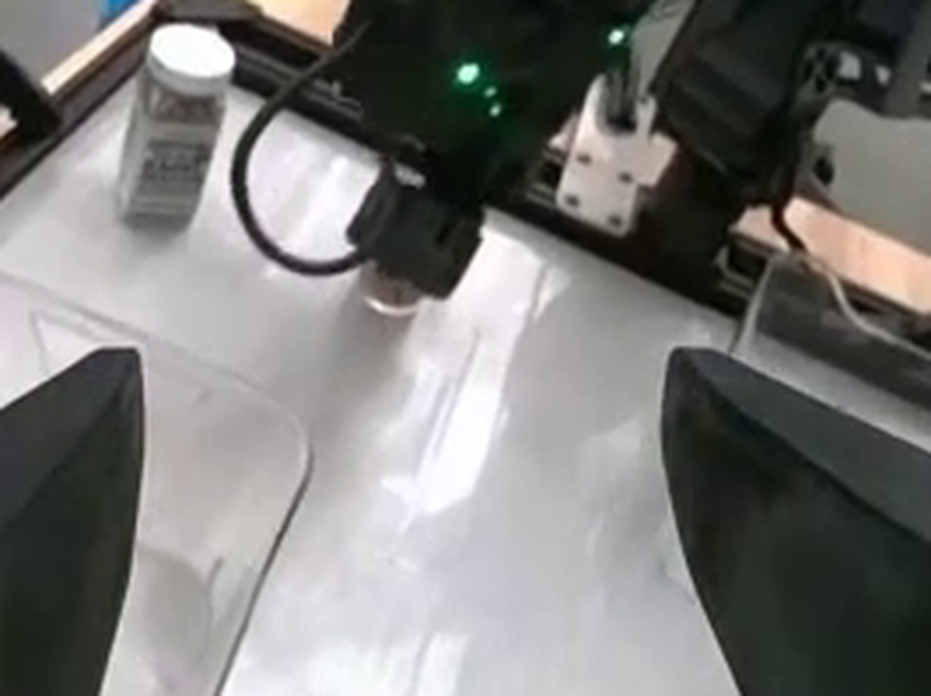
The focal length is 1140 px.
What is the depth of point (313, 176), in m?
0.718
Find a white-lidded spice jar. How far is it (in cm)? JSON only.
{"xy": [183, 78], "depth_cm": 57.5}
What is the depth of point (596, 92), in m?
0.853
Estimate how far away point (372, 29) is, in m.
0.436
